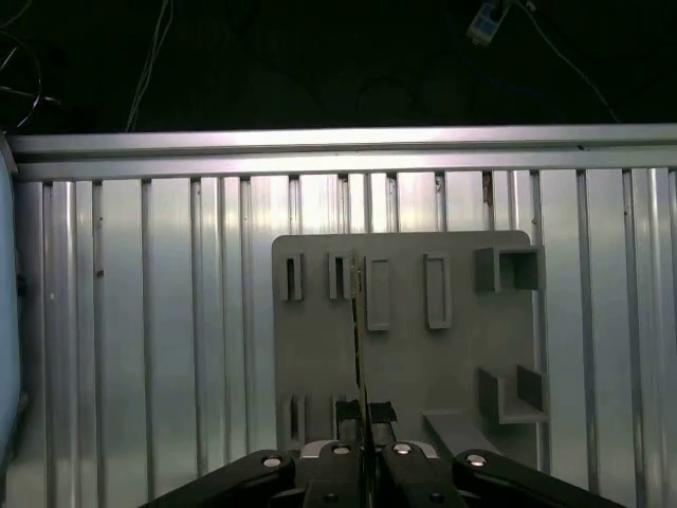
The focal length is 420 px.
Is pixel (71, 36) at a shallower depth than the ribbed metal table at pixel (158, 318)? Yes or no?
no
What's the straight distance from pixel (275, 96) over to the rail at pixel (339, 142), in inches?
36.2 inches
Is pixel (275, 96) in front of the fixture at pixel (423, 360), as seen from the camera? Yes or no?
no
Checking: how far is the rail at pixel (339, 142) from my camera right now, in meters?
I'd estimate 0.342 meters.
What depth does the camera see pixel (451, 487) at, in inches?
Depth: 3.7 inches.
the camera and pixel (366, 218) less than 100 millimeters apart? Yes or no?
no
